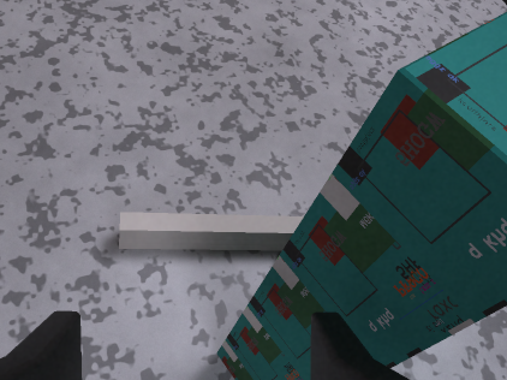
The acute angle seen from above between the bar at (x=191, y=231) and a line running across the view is 6°.
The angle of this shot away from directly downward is 35°.
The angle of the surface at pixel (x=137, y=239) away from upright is 0°.
